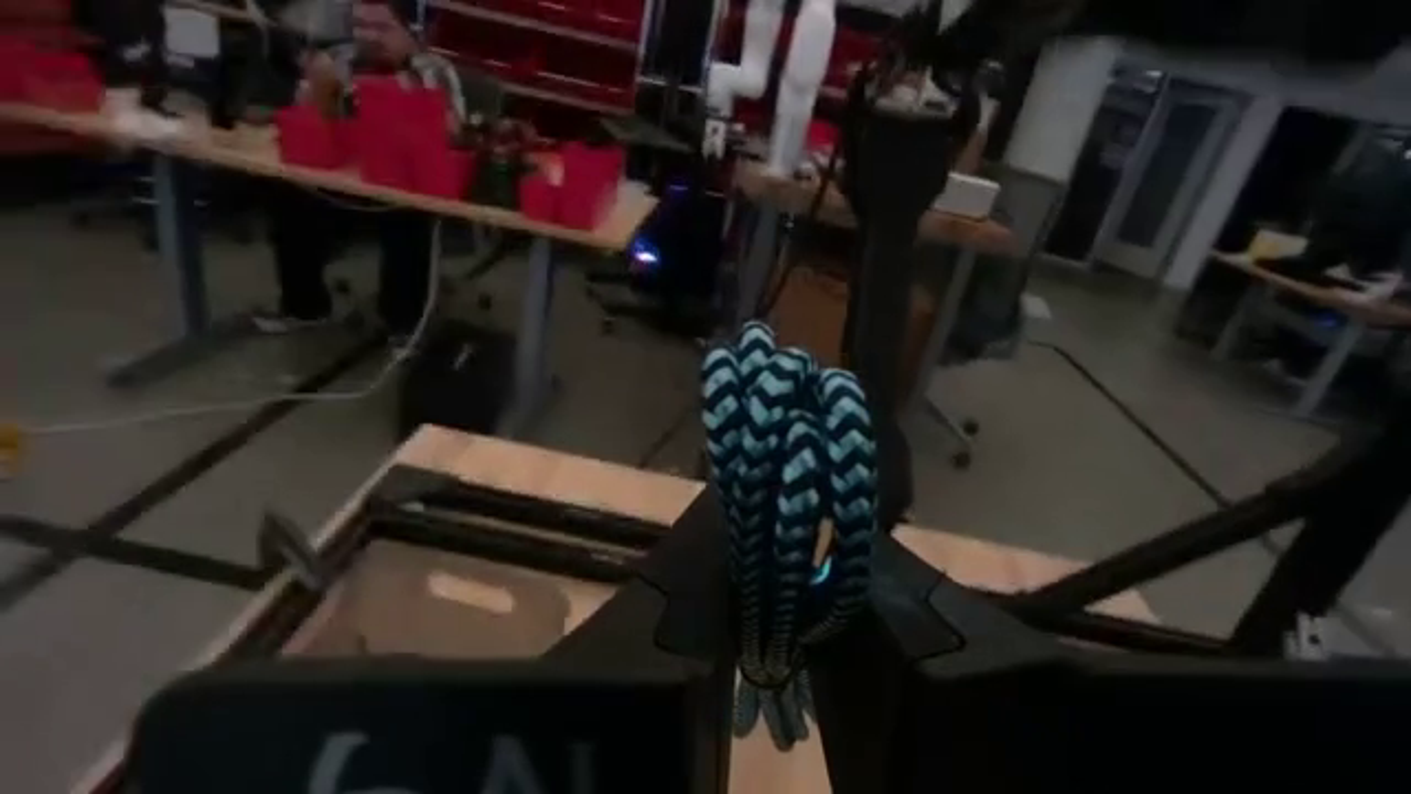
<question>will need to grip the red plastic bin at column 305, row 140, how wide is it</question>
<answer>17.3 centimetres</answer>
